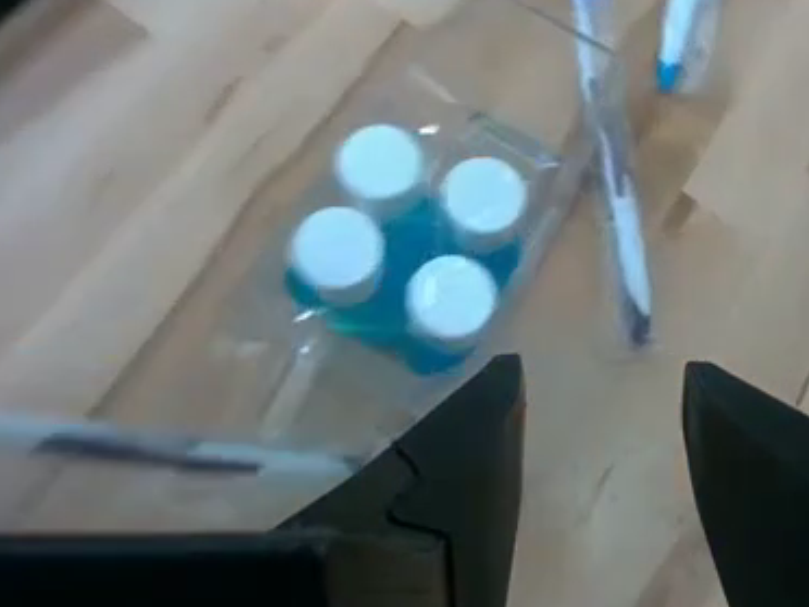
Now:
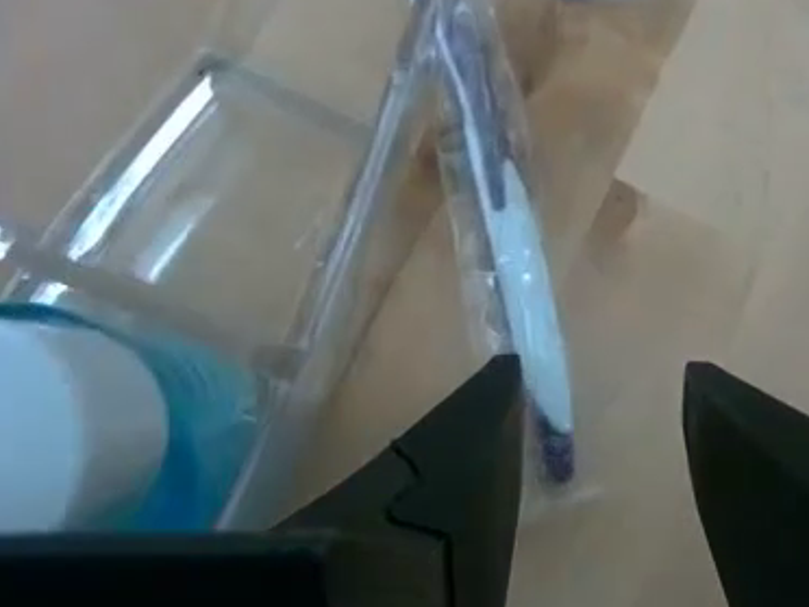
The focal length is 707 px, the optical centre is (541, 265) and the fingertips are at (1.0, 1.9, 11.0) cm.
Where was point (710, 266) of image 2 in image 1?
[731, 247]
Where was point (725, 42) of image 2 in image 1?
[751, 123]
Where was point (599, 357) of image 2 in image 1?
[665, 287]
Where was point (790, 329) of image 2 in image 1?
[773, 299]
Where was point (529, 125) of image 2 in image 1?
[638, 158]
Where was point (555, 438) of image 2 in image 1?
[640, 316]
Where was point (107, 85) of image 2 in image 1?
[424, 123]
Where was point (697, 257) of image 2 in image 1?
[724, 240]
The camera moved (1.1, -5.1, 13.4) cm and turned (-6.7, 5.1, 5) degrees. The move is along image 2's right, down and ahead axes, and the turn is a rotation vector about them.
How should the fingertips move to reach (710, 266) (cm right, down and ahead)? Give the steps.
Match in image 1: (731, 247)
Lens distortion: small
Corrected for the turn = (731, 247) rotated by (6.7, -5.1, -5) degrees = (661, 151)
Parallax in y = 151 - 266 = -115 px
Pixels from centre = 151 - 265 = -114 px
Depth = (focal length * move down - pixels from centre * move ahead) / parallax = (707 * (-5.1) - (-114) * 13.4) / (-115) = (-3605.7 - (-1527.6)) / (-115) = -2078.1 / (-115) = 18.1 cm
Right of the camera = (x - centre x) * depth / focal length = (710 - 541) * 18.1 / 707 = 4.3 cm
Down from the camera = (y - centre y) * depth / focal length = (266 - 265) * 18.1 / 707 = 0.0 cm
From the fingertips = (right, down, depth) - fingertips = (4.3, 0.0, 18.1) - (1.0, 1.9, 11.0) = (3.3, -1.9, 7.1) cm
Is that point where the fingertips would close? no
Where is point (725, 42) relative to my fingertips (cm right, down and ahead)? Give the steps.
Match in image 1: (751, 123)
Lens distortion: small
Corrected for the turn = (751, 123) rotated by (6.7, -5.1, -5) degrees = (673, 23)
Parallax in x = 673 - 725 = -52 px
Pixels from centre = 673 - 541 = 132 px
Depth = (focal length * move right - pixels from centre * move ahead) / parallax = (707 * 1.1 - 132 * 13.4) / (-52) = (777.7 - 1768.8) / (-52) = -991.1 / (-52) = 19.1 cm
Right of the camera = (x - centre x) * depth / focal length = (725 - 541) * 19.1 / 707 = 5.0 cm
Down from the camera = (y - centre y) * depth / focal length = (42 - 265) * 19.1 / 707 = -6.0 cm
From the fingertips = (right, down, depth) - fingertips = (5.0, -6.0, 19.1) - (1.0, 1.9, 11.0) = (4.0, -7.9, 8.1) cm
Is that point where the fingertips would close? no
